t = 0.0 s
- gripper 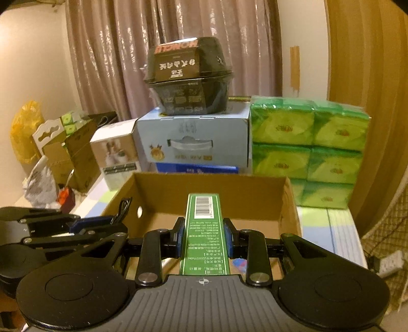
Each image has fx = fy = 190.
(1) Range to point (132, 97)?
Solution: About 1.355 m.
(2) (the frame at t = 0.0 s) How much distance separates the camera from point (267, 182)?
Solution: Roughly 0.348 m.
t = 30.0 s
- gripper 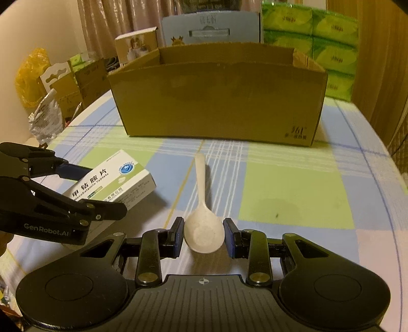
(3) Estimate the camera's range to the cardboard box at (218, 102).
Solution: 0.261 m.
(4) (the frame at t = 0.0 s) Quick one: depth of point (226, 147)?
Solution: The camera is 0.427 m from point (226, 147).
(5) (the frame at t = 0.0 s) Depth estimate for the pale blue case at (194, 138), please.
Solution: Depth: 0.432 m.
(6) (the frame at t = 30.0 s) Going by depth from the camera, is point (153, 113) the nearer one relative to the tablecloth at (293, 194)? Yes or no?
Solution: No
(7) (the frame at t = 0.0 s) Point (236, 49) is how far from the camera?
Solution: That's 1.129 m.
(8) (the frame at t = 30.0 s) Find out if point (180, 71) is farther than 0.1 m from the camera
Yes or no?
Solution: Yes
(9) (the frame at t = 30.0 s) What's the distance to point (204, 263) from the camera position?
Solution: It's about 0.175 m away.
